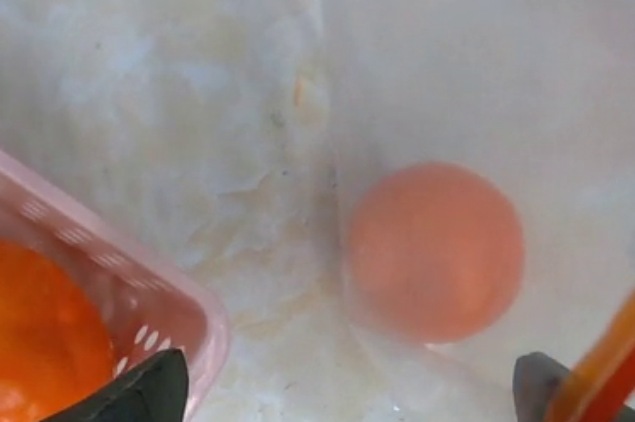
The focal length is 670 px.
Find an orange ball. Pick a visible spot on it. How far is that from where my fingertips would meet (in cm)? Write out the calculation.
Where the fingertips would meet: pixel (351, 371), depth ~ 14.9 cm
Orange ball: pixel (434, 237), depth ~ 35.1 cm
Forward = object depth - fingertip depth = 35.1 - 14.9 = 20.2 cm
Right of the fingertips ~ 4.5 cm
Down from the fingertips ~ -4.4 cm
Straight-line distance = sqrt(forward**2 + right**2 + down**2) = sqrt(20.2**2 + 4.5**2 + (-4.4)**2) = 21.2 cm
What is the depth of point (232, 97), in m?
0.30
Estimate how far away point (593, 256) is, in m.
0.40
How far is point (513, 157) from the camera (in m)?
0.38
